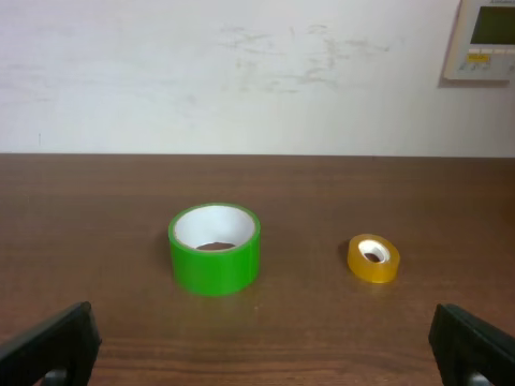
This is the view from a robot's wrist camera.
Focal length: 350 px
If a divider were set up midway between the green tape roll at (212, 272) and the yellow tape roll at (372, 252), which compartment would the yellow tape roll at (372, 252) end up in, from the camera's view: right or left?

right

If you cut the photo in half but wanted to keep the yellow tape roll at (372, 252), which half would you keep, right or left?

right

